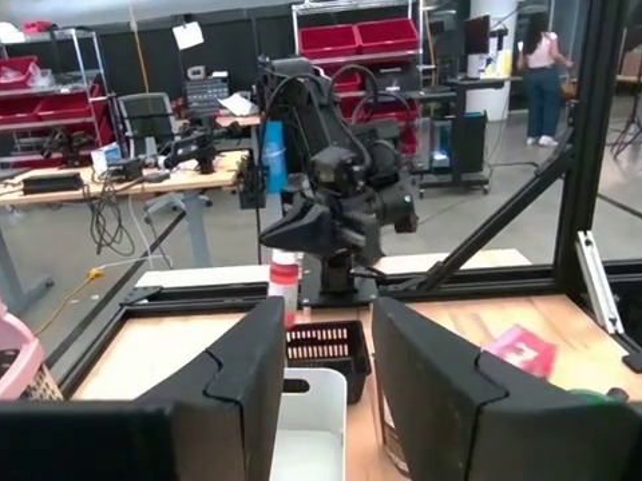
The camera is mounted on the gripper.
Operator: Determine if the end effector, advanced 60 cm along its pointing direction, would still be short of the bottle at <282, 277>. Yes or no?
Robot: No.
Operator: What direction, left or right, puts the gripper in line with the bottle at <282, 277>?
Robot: left
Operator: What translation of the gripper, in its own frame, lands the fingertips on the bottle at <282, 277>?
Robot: Left: 2.2 cm, down: 16.4 cm and forward: 39.0 cm.
